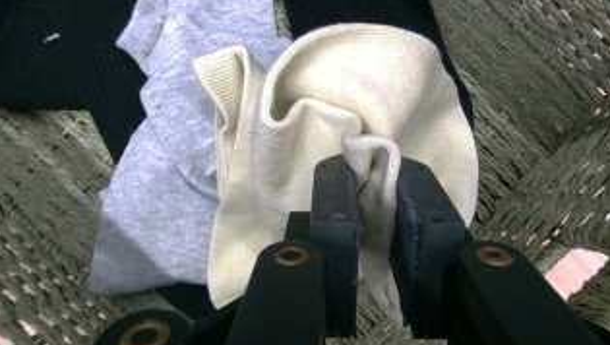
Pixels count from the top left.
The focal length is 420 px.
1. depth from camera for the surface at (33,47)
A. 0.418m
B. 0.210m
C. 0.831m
B
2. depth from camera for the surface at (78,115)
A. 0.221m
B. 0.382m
A
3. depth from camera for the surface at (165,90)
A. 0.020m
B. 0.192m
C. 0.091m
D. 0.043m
B
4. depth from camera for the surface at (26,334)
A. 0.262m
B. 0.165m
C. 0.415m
B
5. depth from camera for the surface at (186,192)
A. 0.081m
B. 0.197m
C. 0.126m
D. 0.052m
B
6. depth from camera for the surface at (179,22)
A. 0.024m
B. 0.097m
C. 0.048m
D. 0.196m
D
